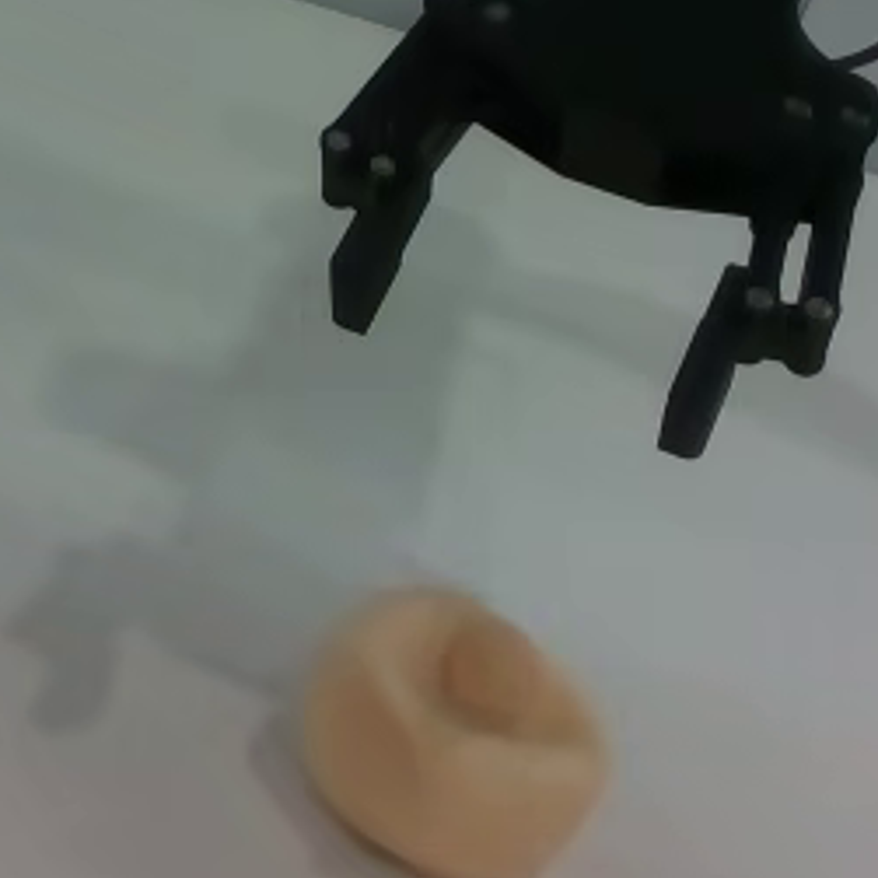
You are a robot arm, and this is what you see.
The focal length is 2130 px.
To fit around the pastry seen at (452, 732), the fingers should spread 6.1cm.
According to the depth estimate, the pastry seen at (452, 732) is 41.1cm from the camera.
